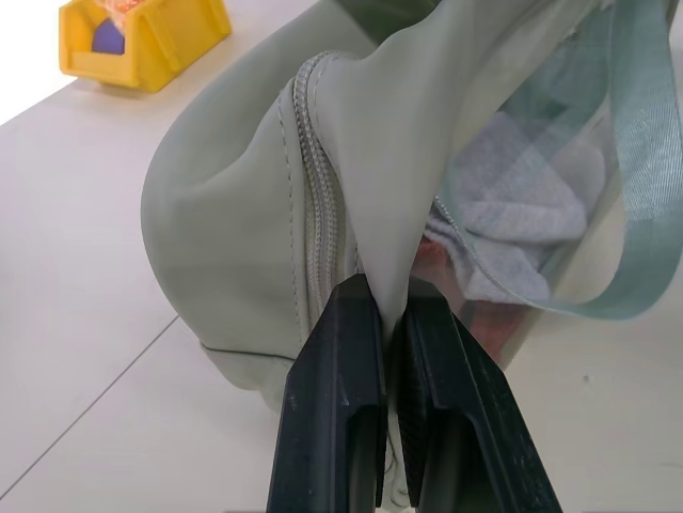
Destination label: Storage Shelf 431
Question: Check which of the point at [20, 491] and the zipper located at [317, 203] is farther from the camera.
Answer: the point at [20, 491]

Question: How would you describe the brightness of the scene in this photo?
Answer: Brightly lit

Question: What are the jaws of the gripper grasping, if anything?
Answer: The edge of a grey-green bag

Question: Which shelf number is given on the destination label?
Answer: The destination label gives shelf number 431.

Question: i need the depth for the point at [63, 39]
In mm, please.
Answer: 443 mm

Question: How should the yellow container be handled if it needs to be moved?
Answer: It should be kept upright so that its contents do not spill out.

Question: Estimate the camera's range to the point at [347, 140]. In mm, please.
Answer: 85 mm

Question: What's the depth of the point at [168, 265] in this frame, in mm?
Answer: 111 mm

